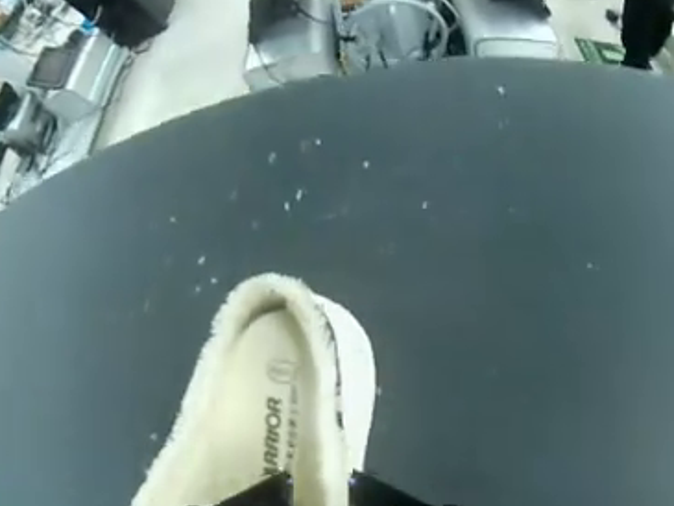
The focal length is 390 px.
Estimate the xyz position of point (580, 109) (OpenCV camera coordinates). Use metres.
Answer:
(0.154, -0.101, 0.204)

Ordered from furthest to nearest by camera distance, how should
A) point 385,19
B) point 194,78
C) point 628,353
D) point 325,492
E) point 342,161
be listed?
point 194,78 → point 385,19 → point 342,161 → point 628,353 → point 325,492

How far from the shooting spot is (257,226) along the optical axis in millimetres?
241

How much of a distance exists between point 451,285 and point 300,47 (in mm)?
888

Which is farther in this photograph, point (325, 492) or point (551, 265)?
point (551, 265)

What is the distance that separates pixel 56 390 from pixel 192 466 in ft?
0.762

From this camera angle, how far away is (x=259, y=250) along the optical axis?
23.5 cm

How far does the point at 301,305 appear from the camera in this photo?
16.6 cm

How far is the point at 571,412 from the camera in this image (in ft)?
0.523

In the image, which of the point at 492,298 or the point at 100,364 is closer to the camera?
the point at 492,298

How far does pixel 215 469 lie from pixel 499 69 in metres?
0.284

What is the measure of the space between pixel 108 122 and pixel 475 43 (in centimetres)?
162.5

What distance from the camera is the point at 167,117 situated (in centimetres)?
144.1

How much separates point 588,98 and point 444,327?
184 mm

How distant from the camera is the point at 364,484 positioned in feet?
0.304

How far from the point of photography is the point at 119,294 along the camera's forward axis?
0.865 ft

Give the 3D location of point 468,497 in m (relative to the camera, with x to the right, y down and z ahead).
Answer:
(0.069, 0.120, 0.161)

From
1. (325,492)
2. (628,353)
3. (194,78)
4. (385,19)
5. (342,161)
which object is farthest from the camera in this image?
(194,78)

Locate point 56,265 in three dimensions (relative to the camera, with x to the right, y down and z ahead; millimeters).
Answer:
(-266, -3, 305)

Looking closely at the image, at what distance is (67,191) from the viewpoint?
33.3 centimetres

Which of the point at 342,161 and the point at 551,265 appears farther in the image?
the point at 342,161

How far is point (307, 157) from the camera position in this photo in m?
0.245

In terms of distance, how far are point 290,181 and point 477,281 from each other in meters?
0.126
